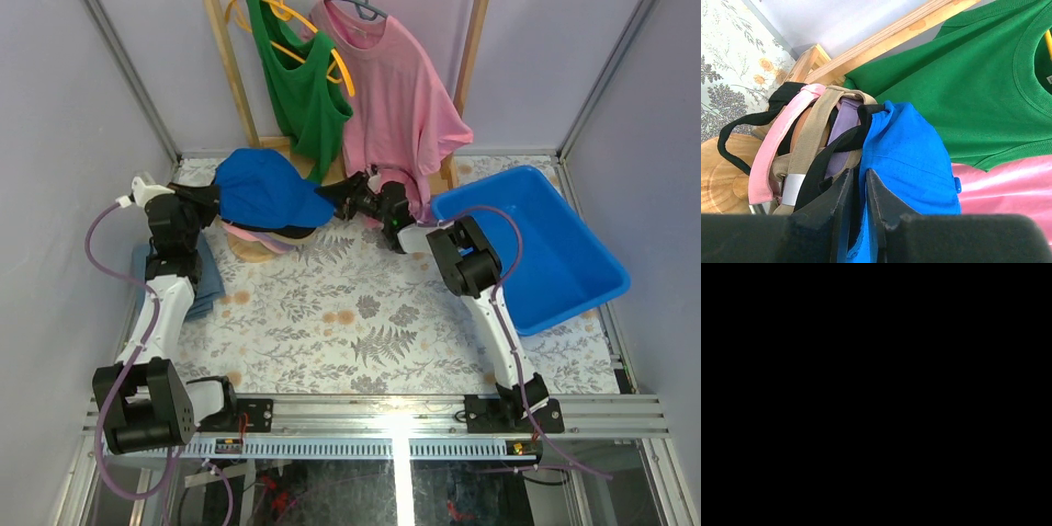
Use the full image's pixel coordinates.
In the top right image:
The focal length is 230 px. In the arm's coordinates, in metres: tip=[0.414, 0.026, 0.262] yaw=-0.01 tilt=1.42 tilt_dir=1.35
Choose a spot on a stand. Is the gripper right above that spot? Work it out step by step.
Stand: pixel (703, 178)
Spot straight below the gripper: (858, 173)
Gap right in the picture ≈ -0.013 m
Gap up in the picture ≈ 0.033 m, after correcting for the viewing angle (in raw pixels, the point is below the landing spot)
Picture right, in the arm's axes = (cos(yaw), sin(yaw)) = (cos(-0.01), sin(-0.01)) = (1.000, -0.010)
Picture up, in the arm's axes = (-sin(yaw), cos(yaw)) = (0.010, 1.000)
Move = gap right * picture right + gap up * picture up = -0.013 * (1.000, -0.010) + 0.033 * (0.010, 1.000) = (-0.013, 0.033) m
New position = tip + move = (0.414, 0.026) + (-0.013, 0.033) = (0.401, 0.059) m
Length of the move = sqrt((-0.013)^2 + 0.033^2) = 0.035 m
Lined up (within 0.02 m)? 0.035 >= 0.02, so no
